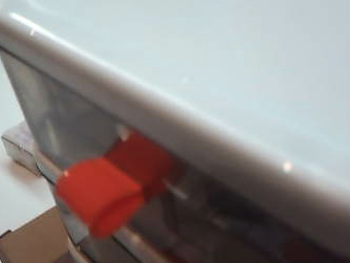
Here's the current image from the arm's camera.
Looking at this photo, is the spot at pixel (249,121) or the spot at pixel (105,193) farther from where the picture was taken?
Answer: spot at pixel (105,193)
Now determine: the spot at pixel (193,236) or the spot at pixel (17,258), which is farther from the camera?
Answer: spot at pixel (17,258)
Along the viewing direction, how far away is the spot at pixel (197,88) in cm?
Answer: 8.1
